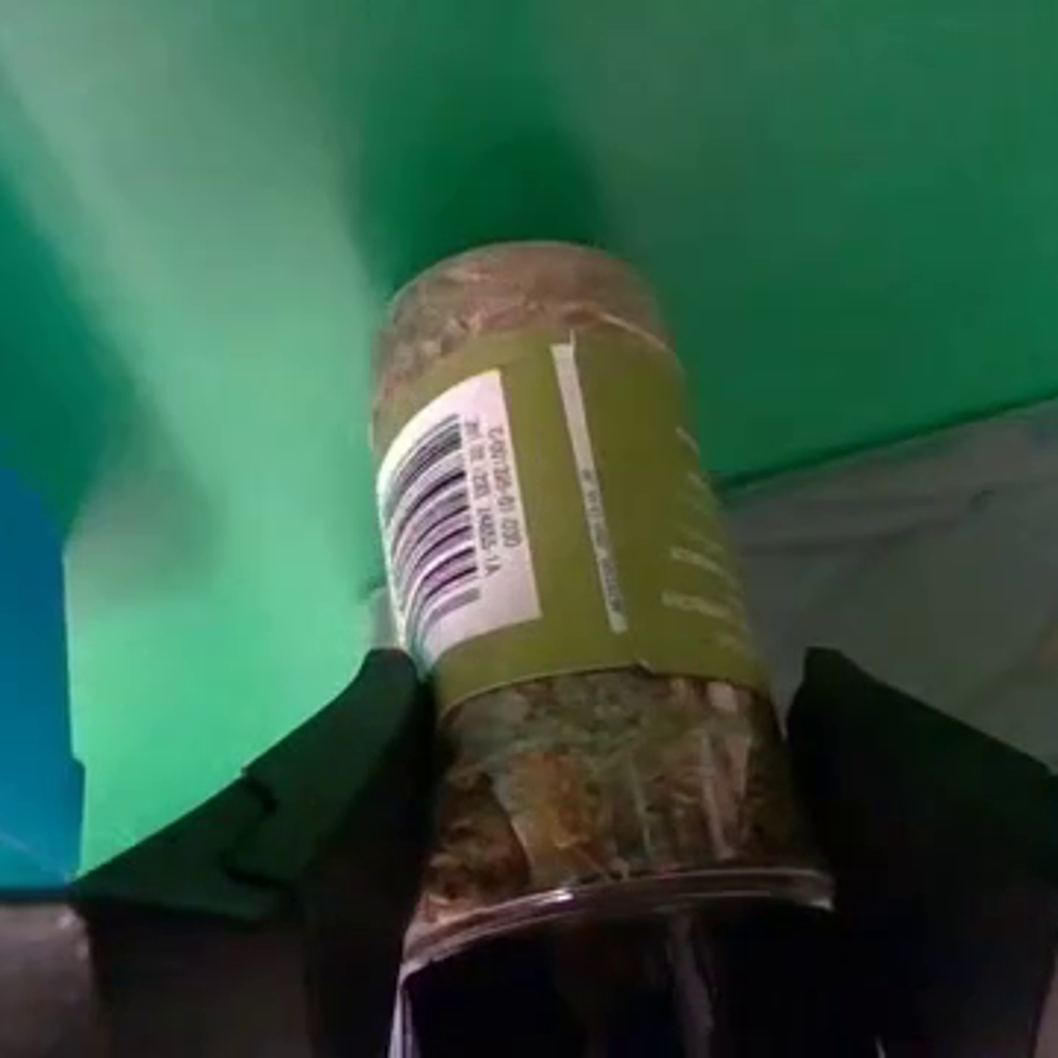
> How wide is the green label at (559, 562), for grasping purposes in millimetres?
38mm
